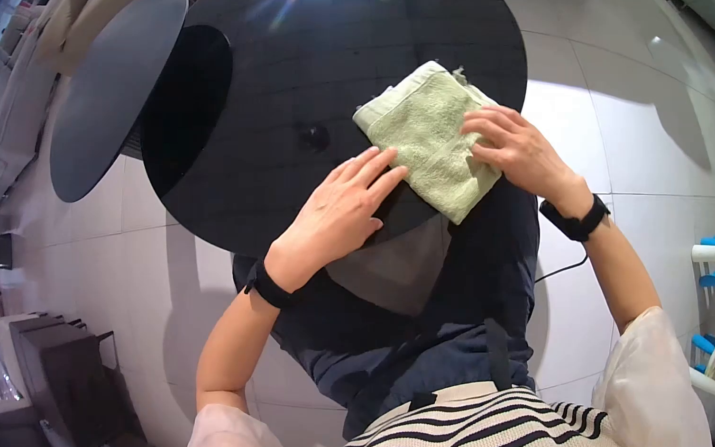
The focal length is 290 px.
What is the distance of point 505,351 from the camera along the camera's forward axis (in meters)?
0.359

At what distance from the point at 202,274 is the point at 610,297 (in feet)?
3.227

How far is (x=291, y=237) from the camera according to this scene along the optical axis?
0.283 metres

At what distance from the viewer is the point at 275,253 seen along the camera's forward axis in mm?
277

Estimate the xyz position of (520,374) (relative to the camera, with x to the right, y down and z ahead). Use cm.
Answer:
(24.3, 22.6, 34.6)

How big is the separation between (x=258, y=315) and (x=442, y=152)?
0.297 meters

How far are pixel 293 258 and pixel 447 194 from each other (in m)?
0.205

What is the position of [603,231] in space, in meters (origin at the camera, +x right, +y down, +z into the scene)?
(0.282, 0.005, 0.249)

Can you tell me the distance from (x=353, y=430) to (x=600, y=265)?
44.2 cm

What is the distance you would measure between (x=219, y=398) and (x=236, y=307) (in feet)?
0.393

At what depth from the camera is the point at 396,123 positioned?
37.0cm

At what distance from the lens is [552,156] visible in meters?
0.276

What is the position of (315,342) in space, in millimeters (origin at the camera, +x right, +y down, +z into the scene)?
(-81, 221, 509)

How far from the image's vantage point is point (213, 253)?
81.7 centimetres

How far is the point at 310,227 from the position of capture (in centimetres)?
28.2

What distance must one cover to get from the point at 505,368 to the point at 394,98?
1.374 feet

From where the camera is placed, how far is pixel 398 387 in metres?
0.365

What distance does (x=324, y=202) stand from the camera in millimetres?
296
